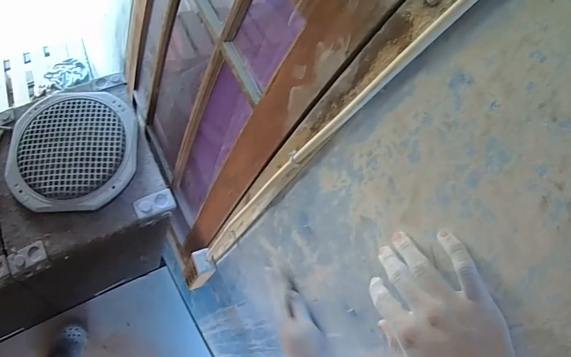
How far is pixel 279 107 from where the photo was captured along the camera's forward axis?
444 mm

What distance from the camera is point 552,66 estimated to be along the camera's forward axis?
0.18 m

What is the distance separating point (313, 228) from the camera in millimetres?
460

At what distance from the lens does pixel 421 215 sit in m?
0.31

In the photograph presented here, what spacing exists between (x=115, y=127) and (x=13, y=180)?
277 millimetres

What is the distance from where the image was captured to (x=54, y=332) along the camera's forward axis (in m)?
1.03

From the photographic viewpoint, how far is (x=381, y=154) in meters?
0.33

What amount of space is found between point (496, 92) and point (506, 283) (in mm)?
147

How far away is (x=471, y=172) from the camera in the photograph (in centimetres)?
25.7

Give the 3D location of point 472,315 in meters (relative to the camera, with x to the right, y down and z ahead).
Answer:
(0.145, 0.102, 0.247)

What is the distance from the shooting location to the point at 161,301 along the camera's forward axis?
48.36 inches

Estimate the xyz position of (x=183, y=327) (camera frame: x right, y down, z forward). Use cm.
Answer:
(-37.1, 51.9, 121.2)

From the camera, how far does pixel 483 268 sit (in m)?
0.26

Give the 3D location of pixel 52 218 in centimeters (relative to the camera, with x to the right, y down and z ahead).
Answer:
(-51.3, 6.2, 69.7)
